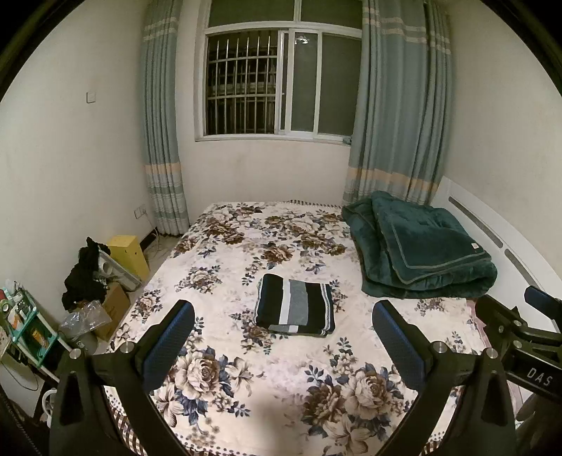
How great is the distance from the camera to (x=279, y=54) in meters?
1.306

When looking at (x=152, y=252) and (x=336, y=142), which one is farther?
(x=152, y=252)

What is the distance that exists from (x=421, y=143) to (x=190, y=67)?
2.026m

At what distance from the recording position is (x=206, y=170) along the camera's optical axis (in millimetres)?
1807

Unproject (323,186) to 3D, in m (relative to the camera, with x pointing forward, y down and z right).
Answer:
(1.757, -0.420, 0.355)

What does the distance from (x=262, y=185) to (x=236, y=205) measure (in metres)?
0.355

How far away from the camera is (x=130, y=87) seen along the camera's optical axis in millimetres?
1174

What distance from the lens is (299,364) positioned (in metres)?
0.625

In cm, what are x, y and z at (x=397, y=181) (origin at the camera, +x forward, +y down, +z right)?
(157.4, -45.8, 97.1)

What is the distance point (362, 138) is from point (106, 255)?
198.8 centimetres

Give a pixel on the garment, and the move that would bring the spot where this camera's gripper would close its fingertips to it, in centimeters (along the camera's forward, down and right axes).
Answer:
(295,304), offset (60.5, 20.9, 5.1)

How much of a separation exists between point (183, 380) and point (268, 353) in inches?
12.33

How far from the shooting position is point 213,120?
1.756m

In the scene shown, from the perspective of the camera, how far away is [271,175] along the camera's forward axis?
5.805 ft

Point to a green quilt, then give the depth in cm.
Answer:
(422, 246), 80.5 cm

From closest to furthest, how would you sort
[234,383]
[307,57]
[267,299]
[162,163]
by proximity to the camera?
[234,383] → [267,299] → [307,57] → [162,163]

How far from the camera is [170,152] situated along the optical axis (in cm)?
159.8

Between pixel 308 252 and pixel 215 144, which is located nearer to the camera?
pixel 308 252

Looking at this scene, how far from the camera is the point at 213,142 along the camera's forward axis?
5.471ft
